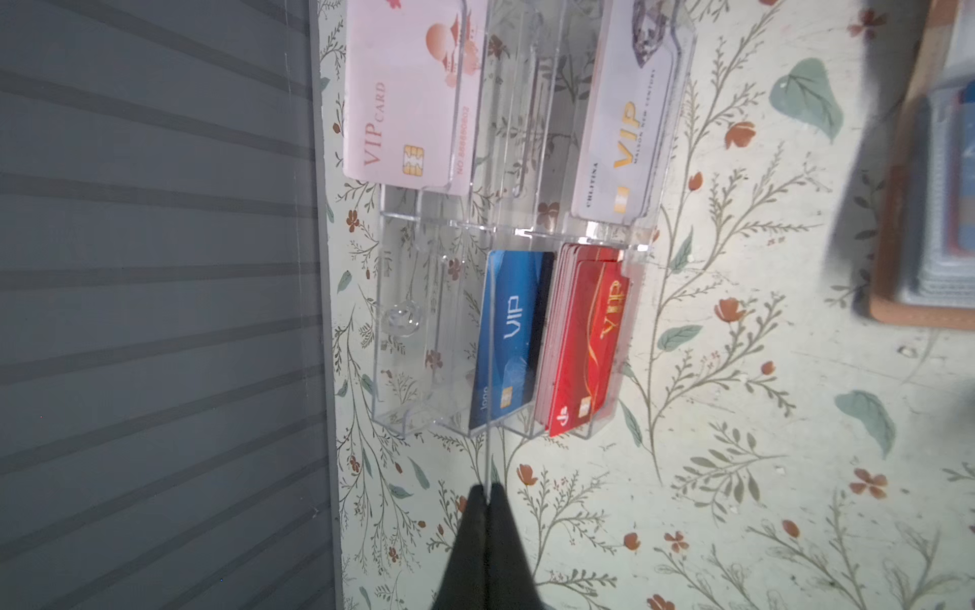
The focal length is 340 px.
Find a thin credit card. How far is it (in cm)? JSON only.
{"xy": [488, 370], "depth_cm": 17.0}
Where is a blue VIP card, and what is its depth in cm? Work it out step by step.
Location: (512, 328)
Edge pixels: (499, 420), (517, 251)
Size in pixels = sqrt((517 - 499)^2 + (420 - 251)^2) = 170 px
True size ≈ 8.6 cm
Depth = focal length * true size / size in pixels = 340 * 8.6 / 170 = 17.2 cm
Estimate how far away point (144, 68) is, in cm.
25.7
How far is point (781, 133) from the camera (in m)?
0.153
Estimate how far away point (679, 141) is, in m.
0.174
